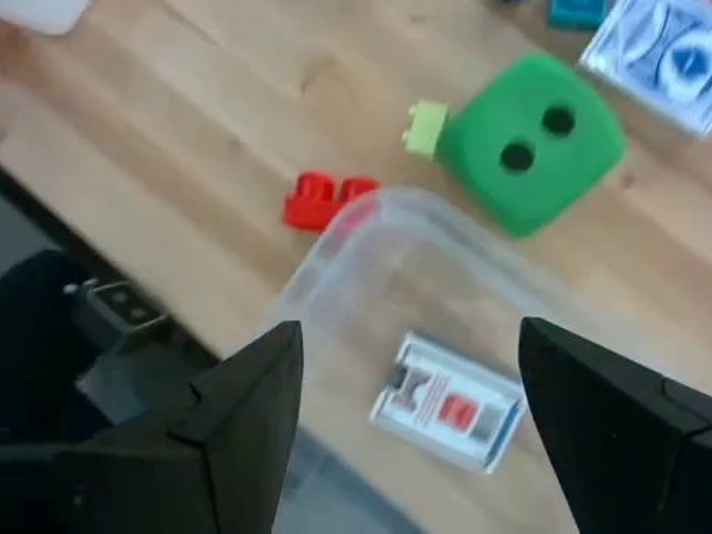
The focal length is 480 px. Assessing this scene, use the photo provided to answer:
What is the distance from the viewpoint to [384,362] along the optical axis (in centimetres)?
35.4

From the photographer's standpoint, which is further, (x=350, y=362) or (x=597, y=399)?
(x=350, y=362)

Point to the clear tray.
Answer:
(350,245)

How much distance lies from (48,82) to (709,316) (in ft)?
1.69

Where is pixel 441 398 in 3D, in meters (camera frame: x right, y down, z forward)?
(0.058, 0.089, 0.326)

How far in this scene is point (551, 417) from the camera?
93mm

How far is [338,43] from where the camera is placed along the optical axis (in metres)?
0.34

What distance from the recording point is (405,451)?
14.04 inches

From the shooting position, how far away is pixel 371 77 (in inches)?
13.32

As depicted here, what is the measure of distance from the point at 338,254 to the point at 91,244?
0.666 feet

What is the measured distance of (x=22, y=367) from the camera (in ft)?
1.37

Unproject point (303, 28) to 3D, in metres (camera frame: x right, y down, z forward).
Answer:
(-0.037, -0.170, 0.345)

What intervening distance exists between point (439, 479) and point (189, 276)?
24.3 cm

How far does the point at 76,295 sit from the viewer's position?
1.127ft

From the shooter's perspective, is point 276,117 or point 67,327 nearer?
point 276,117

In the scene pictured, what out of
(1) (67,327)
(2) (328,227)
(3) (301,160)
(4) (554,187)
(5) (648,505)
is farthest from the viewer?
(1) (67,327)

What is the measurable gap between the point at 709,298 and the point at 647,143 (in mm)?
110

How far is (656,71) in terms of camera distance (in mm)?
285
